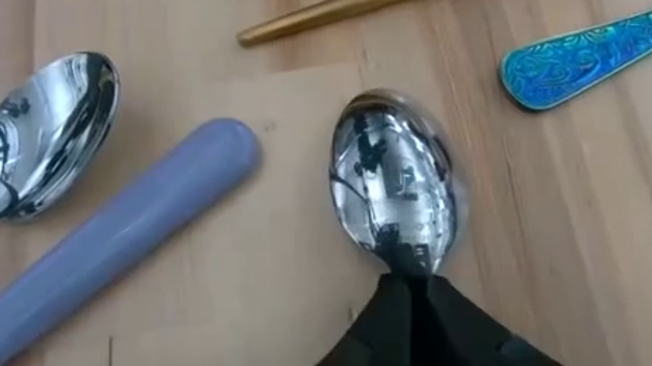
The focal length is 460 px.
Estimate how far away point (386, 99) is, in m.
0.109
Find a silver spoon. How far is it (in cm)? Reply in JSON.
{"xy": [44, 133], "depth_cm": 10.1}
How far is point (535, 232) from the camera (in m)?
0.112
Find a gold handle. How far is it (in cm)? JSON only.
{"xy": [300, 23], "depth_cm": 12.5}
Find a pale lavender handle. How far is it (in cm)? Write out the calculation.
Pixel: (213, 161)
Edges: (65, 237), (105, 285)
Apparent span = √((105 - 65)² + (285 - 237)²) = 62 px
Physical span ≈ 1.5 cm
Distance = focal length × physical span / apparent span = 460 × 1.5 / 62 = 11.1 cm
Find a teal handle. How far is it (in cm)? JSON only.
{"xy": [554, 69], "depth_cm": 11.9}
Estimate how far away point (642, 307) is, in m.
0.107
